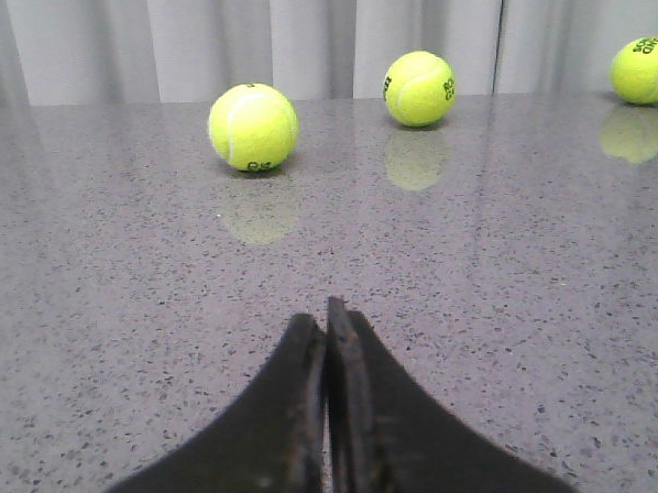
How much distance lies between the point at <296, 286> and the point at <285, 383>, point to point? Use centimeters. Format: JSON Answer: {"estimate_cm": 19}
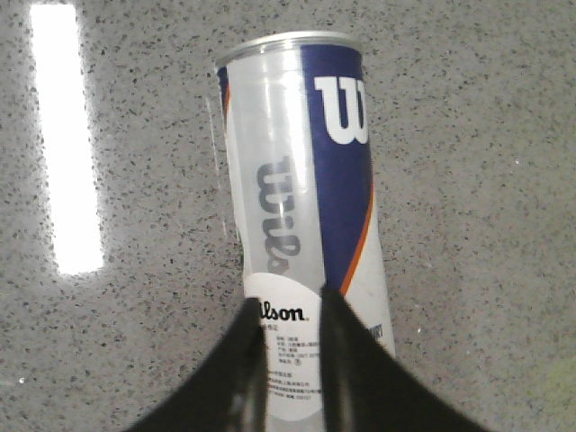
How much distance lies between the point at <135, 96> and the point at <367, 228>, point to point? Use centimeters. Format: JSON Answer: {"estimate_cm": 14}
